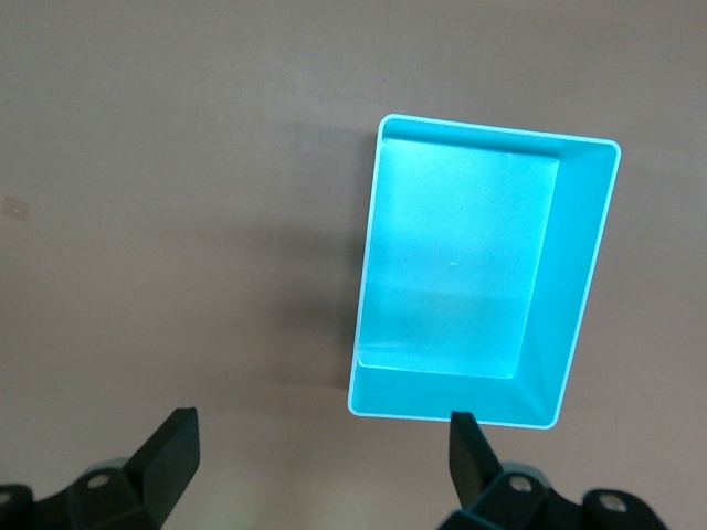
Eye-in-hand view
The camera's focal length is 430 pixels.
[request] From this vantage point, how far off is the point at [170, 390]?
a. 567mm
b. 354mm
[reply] a. 567mm
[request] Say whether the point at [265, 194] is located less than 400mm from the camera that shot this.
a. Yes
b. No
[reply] b. No
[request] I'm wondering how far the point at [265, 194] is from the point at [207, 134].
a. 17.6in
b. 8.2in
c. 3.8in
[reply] c. 3.8in
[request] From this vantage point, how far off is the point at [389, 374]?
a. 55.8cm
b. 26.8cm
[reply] a. 55.8cm
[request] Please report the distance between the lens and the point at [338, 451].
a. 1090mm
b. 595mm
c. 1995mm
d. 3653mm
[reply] b. 595mm
